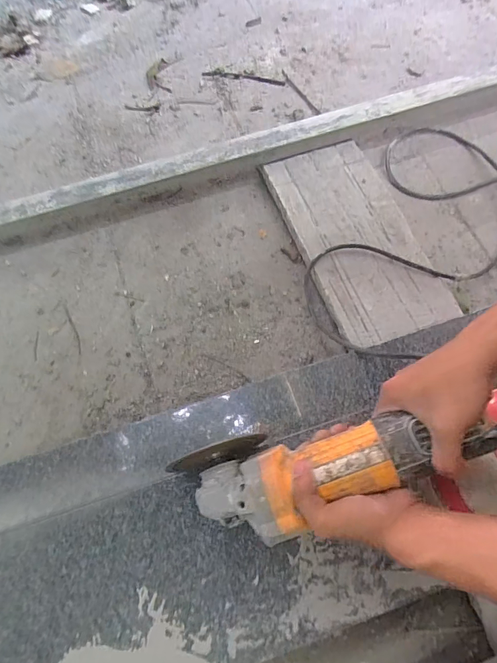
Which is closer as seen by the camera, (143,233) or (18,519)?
(18,519)

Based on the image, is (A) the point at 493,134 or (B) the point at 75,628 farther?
(A) the point at 493,134

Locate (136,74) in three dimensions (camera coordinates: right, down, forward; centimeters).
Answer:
(-21.1, -48.4, 71.5)

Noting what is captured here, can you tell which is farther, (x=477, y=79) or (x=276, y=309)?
(x=477, y=79)

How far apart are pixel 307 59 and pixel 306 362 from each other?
0.585 meters

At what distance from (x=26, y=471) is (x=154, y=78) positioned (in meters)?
0.693

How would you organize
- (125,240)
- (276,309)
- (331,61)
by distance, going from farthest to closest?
(331,61)
(125,240)
(276,309)

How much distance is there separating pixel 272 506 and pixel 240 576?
0.358 ft

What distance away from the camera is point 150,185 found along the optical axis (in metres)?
0.542

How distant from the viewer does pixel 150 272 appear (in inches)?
21.68

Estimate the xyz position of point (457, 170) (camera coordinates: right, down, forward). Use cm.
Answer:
(33.1, -25.6, 60.0)

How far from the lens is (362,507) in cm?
30.1

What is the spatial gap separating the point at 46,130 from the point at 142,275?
14.33 inches

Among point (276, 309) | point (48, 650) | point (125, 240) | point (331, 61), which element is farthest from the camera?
point (331, 61)

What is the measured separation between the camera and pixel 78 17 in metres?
0.794

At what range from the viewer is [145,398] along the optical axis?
0.481 metres

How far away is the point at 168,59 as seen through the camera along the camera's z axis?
727 millimetres

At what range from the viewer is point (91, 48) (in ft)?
2.485

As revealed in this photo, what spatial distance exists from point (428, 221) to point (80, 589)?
630mm

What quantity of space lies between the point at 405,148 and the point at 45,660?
779 mm

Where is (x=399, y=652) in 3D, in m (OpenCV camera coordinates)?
(0.148, 0.315, 0.372)

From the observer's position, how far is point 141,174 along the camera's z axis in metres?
0.541

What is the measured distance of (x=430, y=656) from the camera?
37.2cm
